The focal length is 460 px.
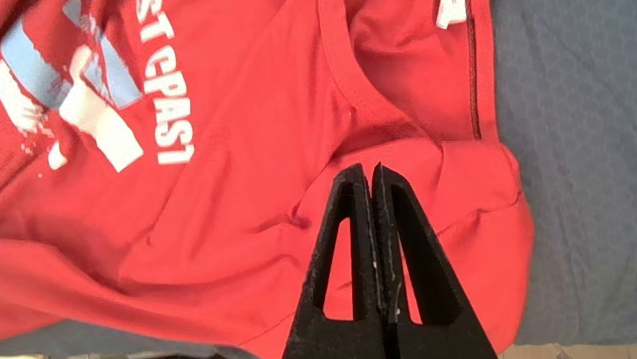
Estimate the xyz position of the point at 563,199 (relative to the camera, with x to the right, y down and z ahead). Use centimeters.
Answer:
(13.3, 1.1, 25.0)

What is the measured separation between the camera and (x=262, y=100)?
0.836 feet

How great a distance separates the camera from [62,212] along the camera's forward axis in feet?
0.988

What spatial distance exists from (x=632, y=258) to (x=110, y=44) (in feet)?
1.052

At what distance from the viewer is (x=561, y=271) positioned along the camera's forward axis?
25.8 centimetres

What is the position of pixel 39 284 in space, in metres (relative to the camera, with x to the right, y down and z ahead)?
(-0.171, 0.064, 0.284)

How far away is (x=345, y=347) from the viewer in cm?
7.8

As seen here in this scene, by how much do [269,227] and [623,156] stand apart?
0.636 feet

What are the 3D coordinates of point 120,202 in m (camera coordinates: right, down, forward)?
(-0.123, 0.015, 0.290)

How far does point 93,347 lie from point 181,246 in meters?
0.139

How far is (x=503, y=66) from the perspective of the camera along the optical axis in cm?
24.7

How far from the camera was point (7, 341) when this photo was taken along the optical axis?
0.356 m

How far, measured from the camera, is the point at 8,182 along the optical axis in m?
0.310

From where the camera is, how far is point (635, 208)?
0.801 ft

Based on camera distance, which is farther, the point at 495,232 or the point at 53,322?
the point at 53,322

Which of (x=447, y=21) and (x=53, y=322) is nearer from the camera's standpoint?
(x=447, y=21)

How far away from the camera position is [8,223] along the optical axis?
0.309 m

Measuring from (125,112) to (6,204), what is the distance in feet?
0.356

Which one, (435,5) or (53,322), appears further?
(53,322)

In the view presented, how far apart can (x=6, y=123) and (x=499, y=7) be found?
0.304 m

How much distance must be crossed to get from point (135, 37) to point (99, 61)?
2.6 cm
